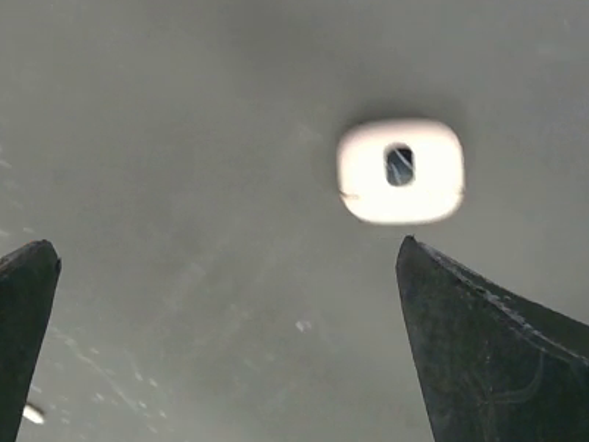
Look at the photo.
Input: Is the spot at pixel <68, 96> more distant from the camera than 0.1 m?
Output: Yep
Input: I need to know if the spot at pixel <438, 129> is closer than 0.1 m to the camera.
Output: Nope
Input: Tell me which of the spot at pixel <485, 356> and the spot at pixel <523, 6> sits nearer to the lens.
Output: The spot at pixel <485, 356>
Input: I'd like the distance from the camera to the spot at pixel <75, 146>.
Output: About 0.296 m
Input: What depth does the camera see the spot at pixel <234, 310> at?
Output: About 0.318 m
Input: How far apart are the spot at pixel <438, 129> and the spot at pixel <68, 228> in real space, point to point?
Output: About 0.204 m
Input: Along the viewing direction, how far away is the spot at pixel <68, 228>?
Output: About 0.315 m
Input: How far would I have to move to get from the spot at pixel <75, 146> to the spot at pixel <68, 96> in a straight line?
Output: About 0.027 m
